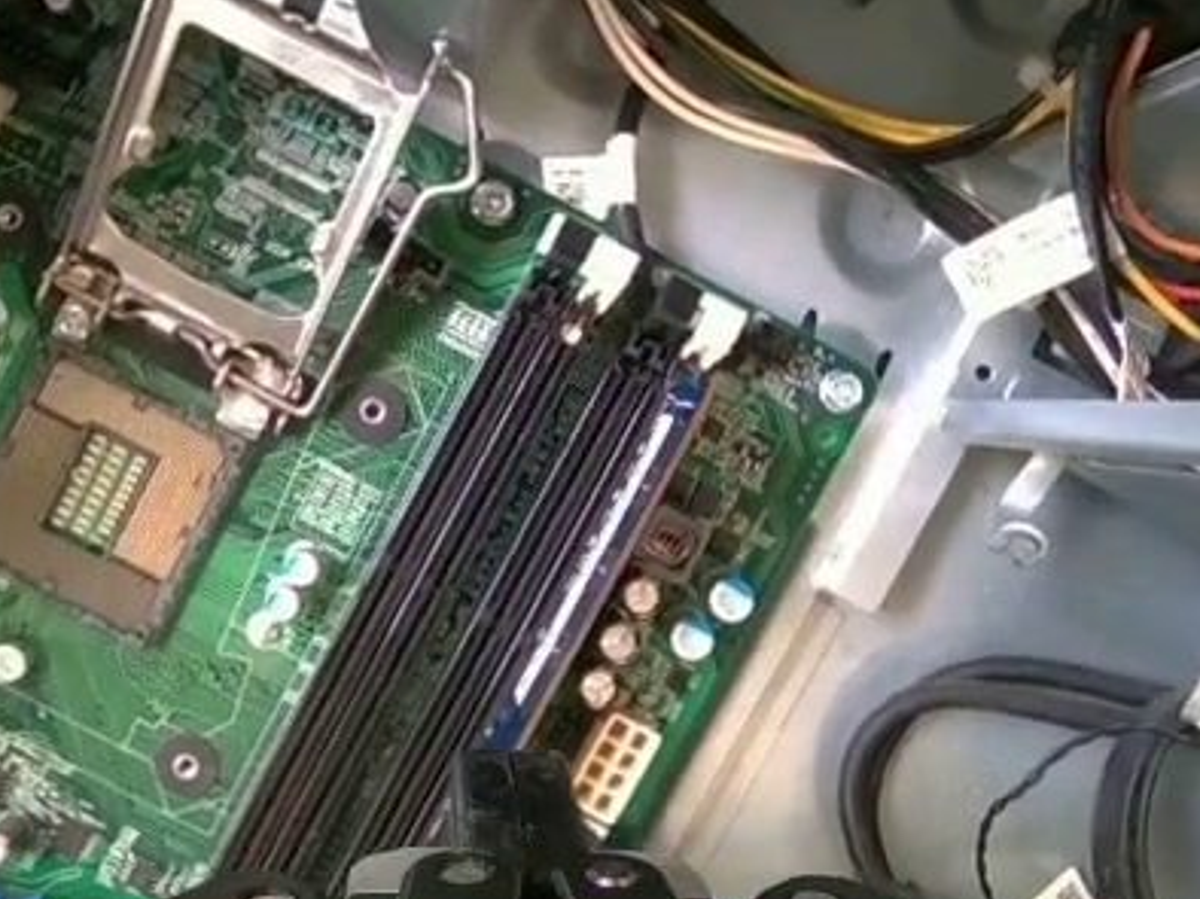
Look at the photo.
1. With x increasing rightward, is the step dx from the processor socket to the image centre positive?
Yes
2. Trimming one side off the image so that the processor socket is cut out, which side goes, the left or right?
Left
